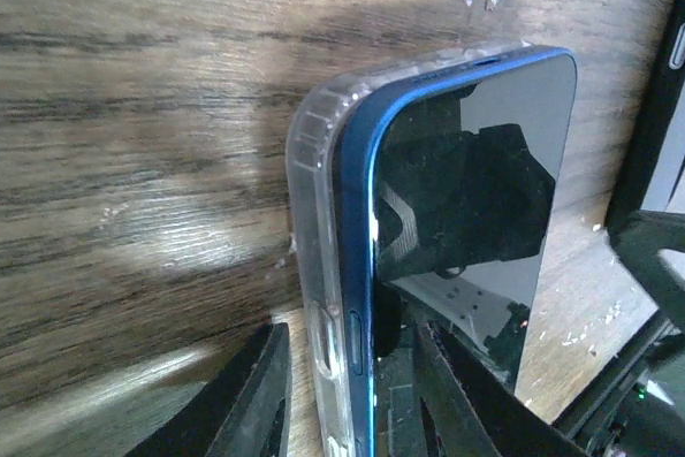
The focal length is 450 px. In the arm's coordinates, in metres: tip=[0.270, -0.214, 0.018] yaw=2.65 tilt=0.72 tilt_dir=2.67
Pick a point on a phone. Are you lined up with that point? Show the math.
Phone: pixel (482, 134)
Spot straight below the gripper: (351, 348)
Error right in the image ≈ 0.032 m
Error up in the image ≈ 0.042 m
Image right, in the arm's axes = (cos(yaw), sin(yaw)) = (cos(2.65), sin(2.65)) = (-0.882, 0.472)
Image up, in the arm's axes = (-sin(yaw), cos(yaw)) = (-0.472, -0.882)
Move = error right * image right + error up * image up = 0.032 * (-0.882, 0.472) + 0.042 * (-0.472, -0.882) = (-0.048, -0.022) m
Target = tip + move = (0.270, -0.214) + (-0.048, -0.022) = (0.222, -0.236) m
Distance to move = sqrt((-0.048)^2 + (-0.022)^2) = 0.053 m
Lined up (within 0.02 m)? 0.053 >= 0.02, so no
